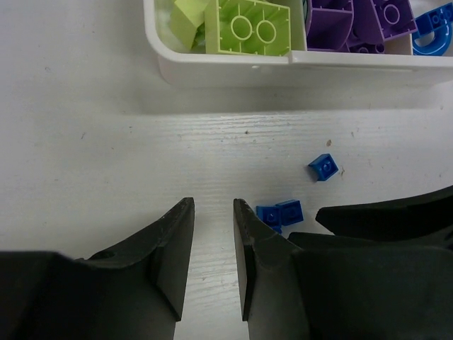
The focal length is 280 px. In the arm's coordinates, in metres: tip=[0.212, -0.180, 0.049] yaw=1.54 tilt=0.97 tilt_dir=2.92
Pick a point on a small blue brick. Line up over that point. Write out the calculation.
Small blue brick: pixel (291, 209)
Spot straight below the gripper: (202, 201)
Error right in the picture ~ 0.066 m
Error up in the picture ~ -0.007 m
Picture right, in the arm's axes = (cos(yaw), sin(yaw)) = (cos(1.54), sin(1.54)) = (0.031, 1.000)
Picture up, in the arm's axes = (-sin(yaw), cos(yaw)) = (-1.000, 0.031)
Move = error right * picture right + error up * picture up = 0.066 * (0.031, 1.000) + (-0.007) * (-1.000, 0.031) = (0.009, 0.066) m
Target = tip + move = (0.212, -0.180) + (0.009, 0.066) = (0.221, -0.114) m
Distance to move = sqrt(0.009**2 + 0.066**2) = 0.067 m
Lined up already (within 0.02 m)? 0.067 >= 0.02, so no
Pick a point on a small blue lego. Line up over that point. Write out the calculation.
Small blue lego: pixel (324, 166)
Spot straight below the gripper: (202, 201)
Error right in the picture ~ 0.092 m
Error up in the picture ~ 0.026 m
Picture right, in the arm's axes = (cos(yaw), sin(yaw)) = (cos(1.54), sin(1.54)) = (0.031, 1.000)
Picture up, in the arm's axes = (-sin(yaw), cos(yaw)) = (-1.000, 0.031)
Move = error right * picture right + error up * picture up = 0.092 * (0.031, 1.000) + 0.026 * (-1.000, 0.031) = (-0.023, 0.093) m
Target = tip + move = (0.212, -0.180) + (-0.023, 0.093) = (0.189, -0.087) m
Distance to move = sqrt((-0.023)**2 + 0.093**2) = 0.096 m
Lined up already (within 0.02 m)? 0.096 >= 0.02, so no
